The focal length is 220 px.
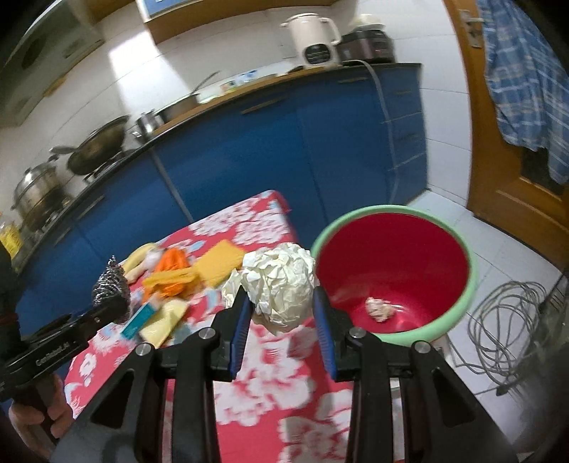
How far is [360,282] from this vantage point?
1.413ft

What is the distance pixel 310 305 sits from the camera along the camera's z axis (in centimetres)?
10.9

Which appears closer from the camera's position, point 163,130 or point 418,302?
point 418,302

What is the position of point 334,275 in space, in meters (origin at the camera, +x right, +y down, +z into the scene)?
(0.091, 0.070, 0.376)

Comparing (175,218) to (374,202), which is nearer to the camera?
(175,218)

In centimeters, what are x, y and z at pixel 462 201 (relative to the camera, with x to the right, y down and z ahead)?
(102.7, -20.1, 93.0)

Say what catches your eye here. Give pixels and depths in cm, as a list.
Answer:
- crumpled white paper ball (281, 285): 10.4 cm

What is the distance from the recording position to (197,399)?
0.044 m

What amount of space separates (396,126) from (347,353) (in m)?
1.066

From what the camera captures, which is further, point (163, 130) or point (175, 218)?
point (175, 218)

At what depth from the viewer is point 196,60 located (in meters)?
0.777

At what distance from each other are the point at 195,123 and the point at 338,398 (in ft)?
2.256

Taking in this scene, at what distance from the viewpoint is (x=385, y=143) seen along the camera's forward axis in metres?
0.842

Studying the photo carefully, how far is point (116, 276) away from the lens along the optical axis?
0.165m

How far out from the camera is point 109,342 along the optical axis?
278 millimetres

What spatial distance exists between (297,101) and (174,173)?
0.460 m

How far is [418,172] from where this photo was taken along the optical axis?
1025 mm

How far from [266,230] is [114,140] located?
75.7cm
